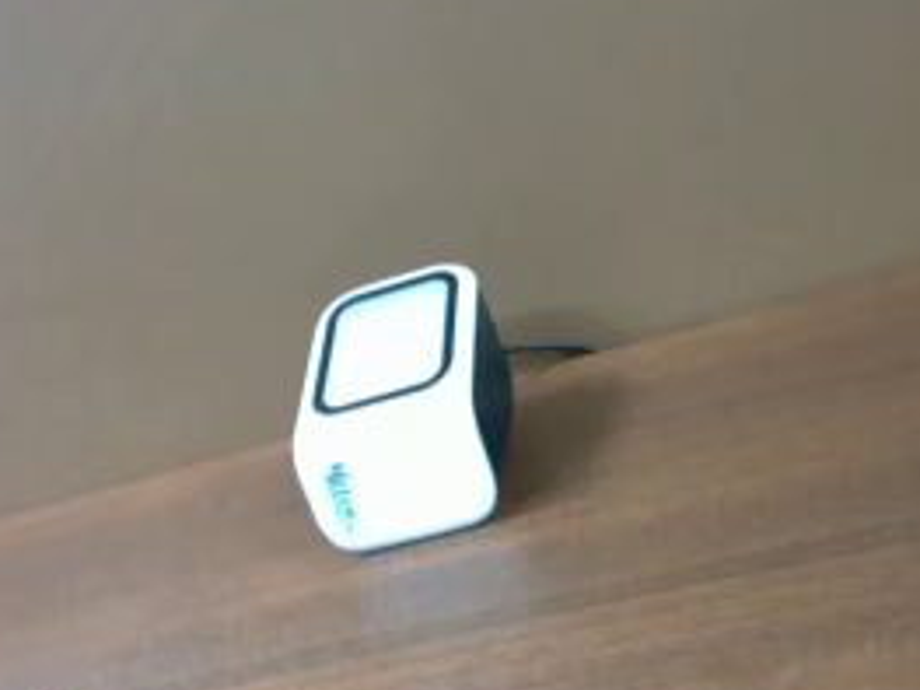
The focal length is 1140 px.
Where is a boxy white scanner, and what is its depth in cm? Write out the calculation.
Pixel: (411, 397)
Opposite edges: (295, 439), (507, 381)
Size in pixels = sqrt((507 - 295)^2 + (439 - 381)^2) = 220 px
True size: about 10.2 cm
Depth = focal length * true size / size in pixels = 1140 * 10.2 / 220 = 52.9 cm
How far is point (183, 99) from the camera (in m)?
0.59
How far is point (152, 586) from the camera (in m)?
0.57
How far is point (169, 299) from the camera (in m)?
0.65
